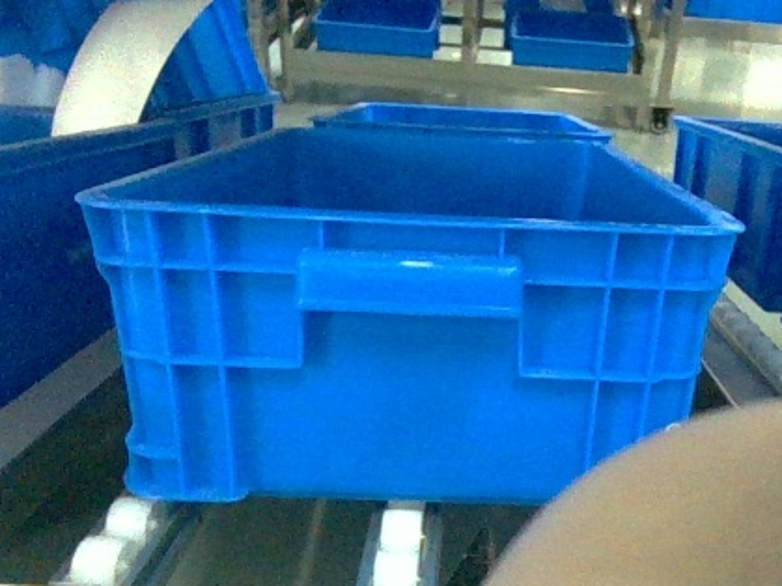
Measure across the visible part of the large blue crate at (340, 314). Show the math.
Real size ≈ 28.8 cm
Endpoints: (115, 313), (705, 317)
Apparent size = √((705 − 115)² + (317 − 313)²) = 590 px
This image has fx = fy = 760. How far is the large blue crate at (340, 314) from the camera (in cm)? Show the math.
Depth = focal length × real size / apparent size = 760 × 28.8 / 590 = 37.1 cm
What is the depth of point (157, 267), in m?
0.349
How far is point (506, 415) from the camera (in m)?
0.389
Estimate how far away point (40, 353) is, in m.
0.490
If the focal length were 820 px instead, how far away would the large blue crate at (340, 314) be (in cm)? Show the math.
Depth = focal length × real size / apparent size = 820 × 28.8 / 590 = 40.0 cm
